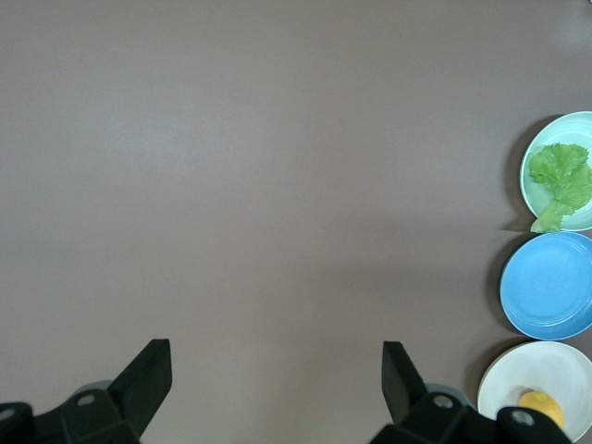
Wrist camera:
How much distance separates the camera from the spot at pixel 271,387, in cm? around 65.9cm
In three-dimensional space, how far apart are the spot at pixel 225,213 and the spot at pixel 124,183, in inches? around 7.0in
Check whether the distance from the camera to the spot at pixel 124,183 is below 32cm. no
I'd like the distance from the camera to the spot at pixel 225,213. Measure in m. around 0.613m
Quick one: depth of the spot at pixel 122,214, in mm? around 610mm
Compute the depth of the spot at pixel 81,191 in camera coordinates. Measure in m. around 0.604m
